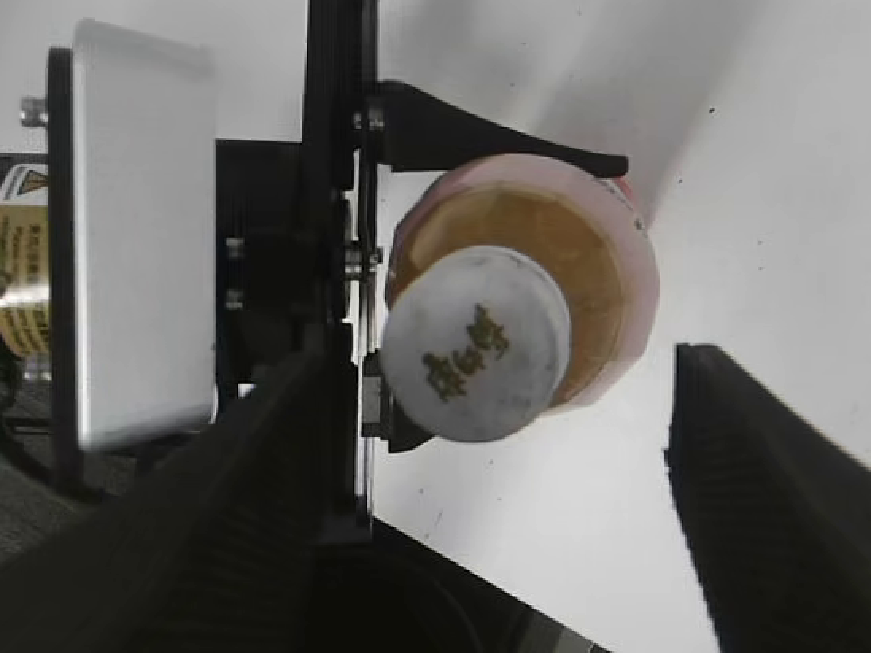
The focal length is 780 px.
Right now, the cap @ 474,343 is 2.5cm from the gripper tips.
